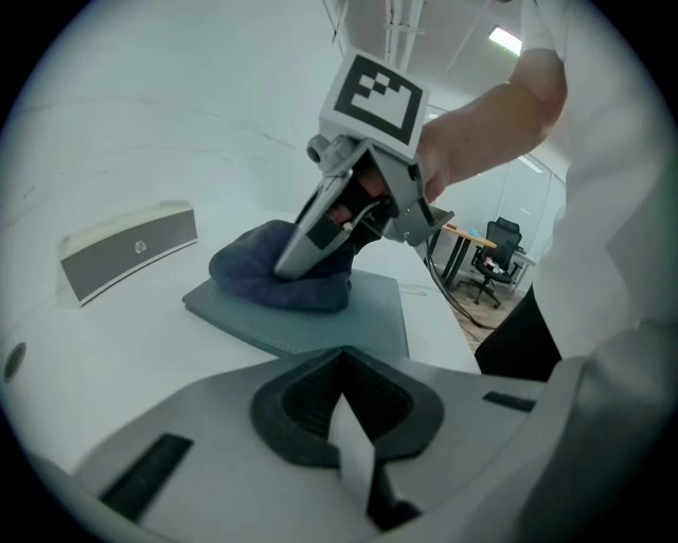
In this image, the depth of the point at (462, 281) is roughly 2.12 m.
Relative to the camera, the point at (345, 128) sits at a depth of 0.08 m.
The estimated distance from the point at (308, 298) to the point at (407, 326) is 0.10 m.
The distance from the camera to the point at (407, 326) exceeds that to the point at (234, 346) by 0.05 m.
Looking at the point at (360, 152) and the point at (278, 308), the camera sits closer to the point at (360, 152).
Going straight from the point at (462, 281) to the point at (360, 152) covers 2.79 m.
